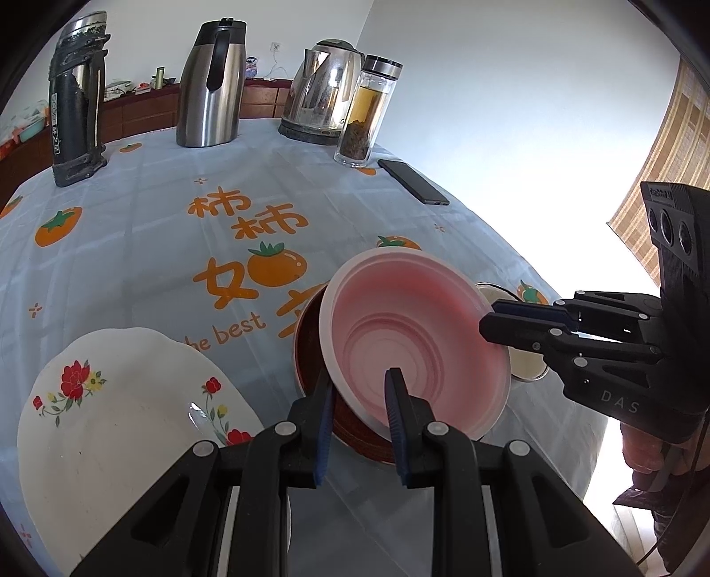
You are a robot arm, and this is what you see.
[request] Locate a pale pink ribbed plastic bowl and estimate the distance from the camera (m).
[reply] (417, 342), 0.178 meters
